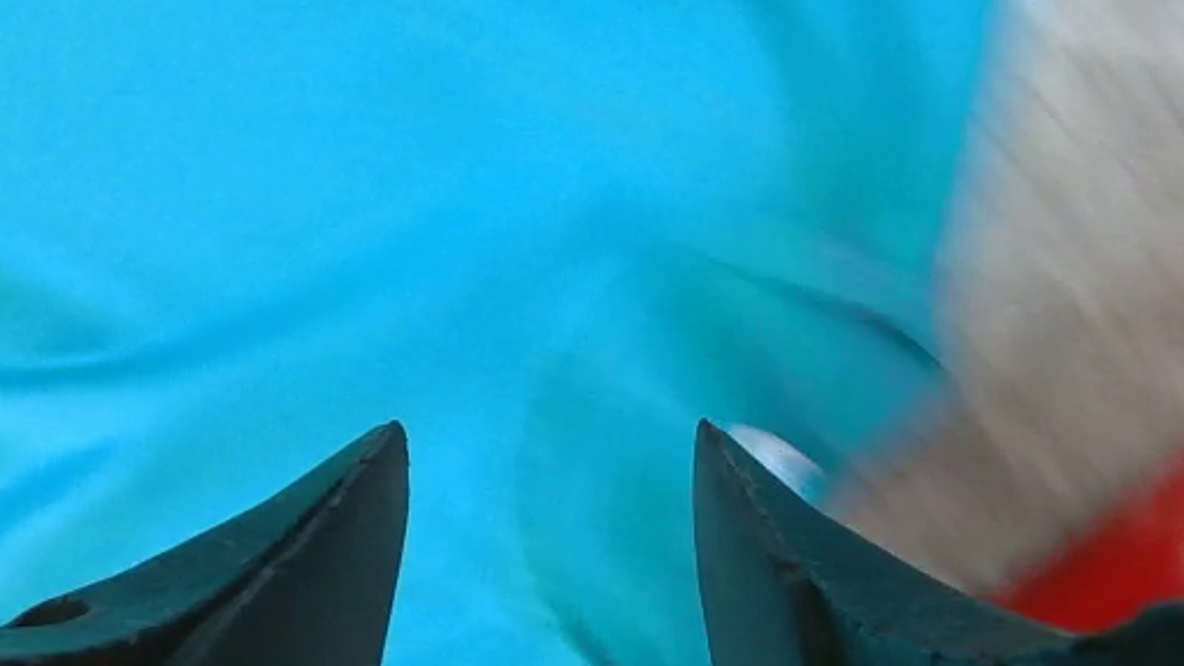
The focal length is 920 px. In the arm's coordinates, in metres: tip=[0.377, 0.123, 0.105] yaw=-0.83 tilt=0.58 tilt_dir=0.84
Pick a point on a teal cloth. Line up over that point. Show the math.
Teal cloth: at (268, 119)
Spot straight below the gripper: (584, 301)
Error right in the image ≈ -0.079 m
Error up in the image ≈ 0.045 m
Image right, in the arm's axes = (cos(yaw), sin(yaw)) = (cos(-0.83), sin(-0.83)) = (0.675, -0.738)
Image up, in the arm's axes = (-sin(yaw), cos(yaw)) = (0.738, 0.675)
Move = error right × image right + error up × image up = -0.079 × (0.675, -0.738) + 0.045 × (0.738, 0.675) = (-0.020, 0.089) m
Target = tip + move = (0.377, 0.123) + (-0.020, 0.089) = (0.357, 0.212) m
Distance to move = √((-0.020)² + 0.089²) = 0.091 m
Already lined up (within 0.02 m)? 0.091 ≥ 0.02, so no
